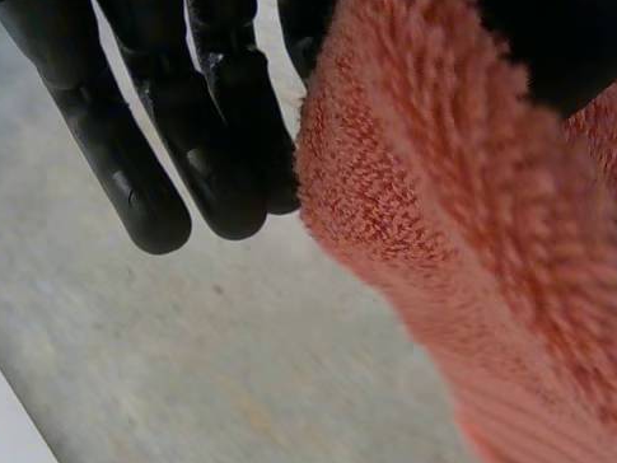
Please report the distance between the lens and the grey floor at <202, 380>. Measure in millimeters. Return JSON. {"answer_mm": 603}
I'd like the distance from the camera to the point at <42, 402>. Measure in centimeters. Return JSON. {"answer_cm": 65.5}
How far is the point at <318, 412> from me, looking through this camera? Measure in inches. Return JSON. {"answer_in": 21.6}
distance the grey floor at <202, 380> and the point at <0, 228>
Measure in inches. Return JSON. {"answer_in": 18.2}
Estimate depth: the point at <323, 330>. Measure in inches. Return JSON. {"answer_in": 22.9}
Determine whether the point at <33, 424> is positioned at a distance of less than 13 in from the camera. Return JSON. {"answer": false}
